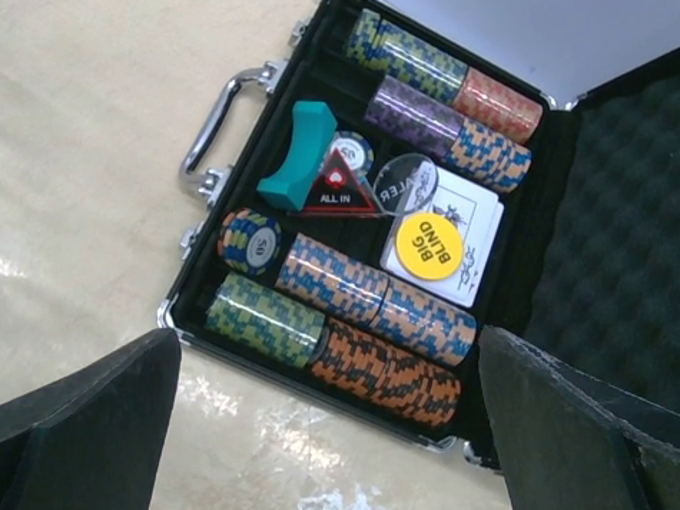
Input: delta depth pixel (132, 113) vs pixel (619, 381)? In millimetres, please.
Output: Approximately 96 mm.
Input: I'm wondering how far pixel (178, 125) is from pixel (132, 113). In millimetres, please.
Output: Approximately 32 mm.
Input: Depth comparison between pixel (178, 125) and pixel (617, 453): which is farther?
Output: Pixel (178, 125).
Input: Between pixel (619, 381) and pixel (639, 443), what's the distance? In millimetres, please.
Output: Approximately 264 mm.
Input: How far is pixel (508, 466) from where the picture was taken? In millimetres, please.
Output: Approximately 124 mm.
